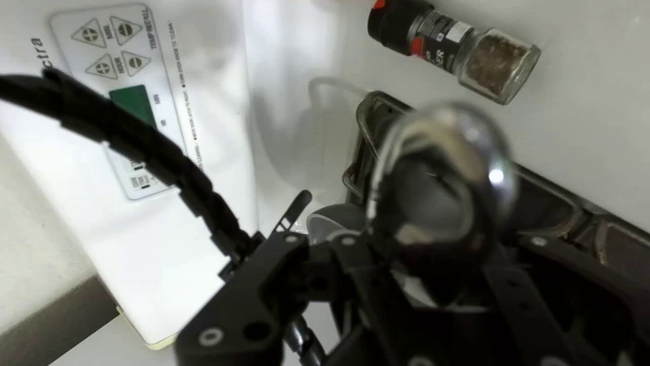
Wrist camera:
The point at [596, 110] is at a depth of 26 cm.
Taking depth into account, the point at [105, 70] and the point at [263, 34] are 23 cm apart.
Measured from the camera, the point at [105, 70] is 22 cm away.
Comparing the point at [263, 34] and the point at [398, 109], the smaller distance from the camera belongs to the point at [398, 109].
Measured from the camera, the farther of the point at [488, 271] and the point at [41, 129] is the point at [41, 129].
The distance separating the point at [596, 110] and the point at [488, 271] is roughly 22 cm.
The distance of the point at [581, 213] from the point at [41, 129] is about 38 cm.
